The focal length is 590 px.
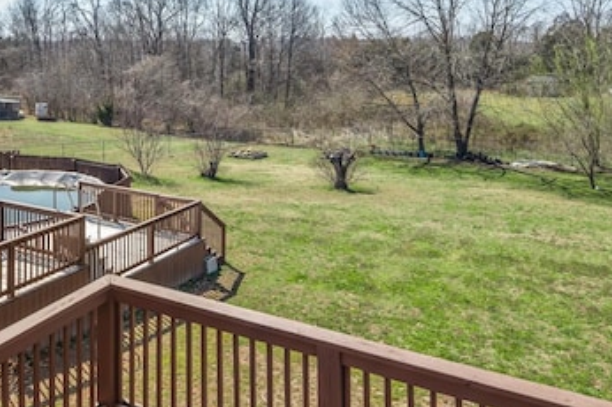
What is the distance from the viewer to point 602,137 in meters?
21.0

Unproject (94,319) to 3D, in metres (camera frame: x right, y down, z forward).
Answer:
(-1.16, 0.63, 3.20)

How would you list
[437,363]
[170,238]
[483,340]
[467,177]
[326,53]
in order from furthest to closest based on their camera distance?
[326,53] > [467,177] > [170,238] > [483,340] > [437,363]

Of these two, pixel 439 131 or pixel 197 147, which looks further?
pixel 439 131

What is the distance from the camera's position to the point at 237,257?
1172cm

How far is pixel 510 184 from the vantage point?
20775mm

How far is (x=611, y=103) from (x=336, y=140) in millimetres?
9236

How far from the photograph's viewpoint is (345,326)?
879 centimetres

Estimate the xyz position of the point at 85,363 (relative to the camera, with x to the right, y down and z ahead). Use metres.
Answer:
(-2.81, 2.02, 7.48)

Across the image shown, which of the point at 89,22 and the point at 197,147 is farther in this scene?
the point at 89,22

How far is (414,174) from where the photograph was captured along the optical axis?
74.2ft

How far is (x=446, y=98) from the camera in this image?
1010 inches

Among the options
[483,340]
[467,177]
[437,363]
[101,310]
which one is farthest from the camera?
[467,177]

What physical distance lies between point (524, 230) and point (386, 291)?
5537 mm

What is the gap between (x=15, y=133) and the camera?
1068 inches

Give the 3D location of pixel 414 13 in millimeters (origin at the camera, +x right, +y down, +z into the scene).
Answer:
(4707, -8361, 25716)

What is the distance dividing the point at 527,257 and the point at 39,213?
9.22 m

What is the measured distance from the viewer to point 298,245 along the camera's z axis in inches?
494

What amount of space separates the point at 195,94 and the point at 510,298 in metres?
21.7

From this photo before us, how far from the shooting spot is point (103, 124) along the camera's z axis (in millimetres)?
32886

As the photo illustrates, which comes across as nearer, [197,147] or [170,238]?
[170,238]

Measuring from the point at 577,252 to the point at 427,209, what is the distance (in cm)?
429

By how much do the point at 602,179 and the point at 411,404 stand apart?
21143 mm
